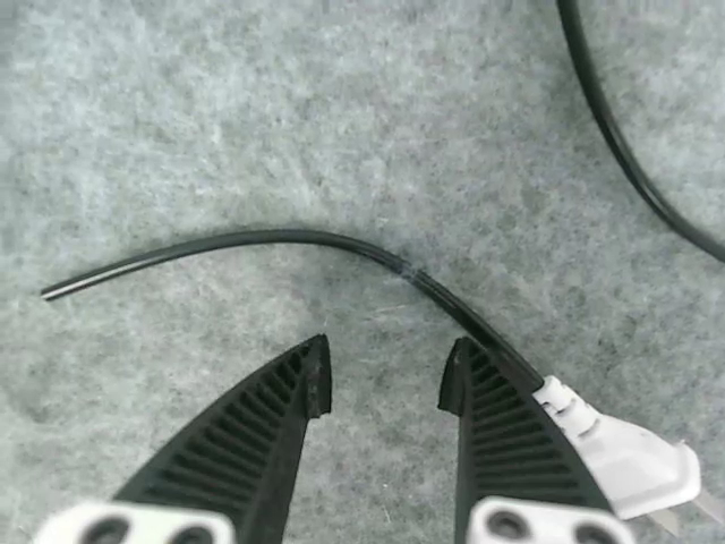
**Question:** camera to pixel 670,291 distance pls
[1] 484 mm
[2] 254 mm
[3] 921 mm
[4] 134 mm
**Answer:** 4

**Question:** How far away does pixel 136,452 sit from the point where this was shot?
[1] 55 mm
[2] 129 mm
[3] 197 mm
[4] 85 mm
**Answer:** 2

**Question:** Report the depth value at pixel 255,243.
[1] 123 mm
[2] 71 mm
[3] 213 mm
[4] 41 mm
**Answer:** 1

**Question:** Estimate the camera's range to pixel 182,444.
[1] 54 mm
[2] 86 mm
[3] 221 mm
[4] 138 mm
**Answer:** 2

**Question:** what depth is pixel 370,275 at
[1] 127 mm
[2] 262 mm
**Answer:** 1

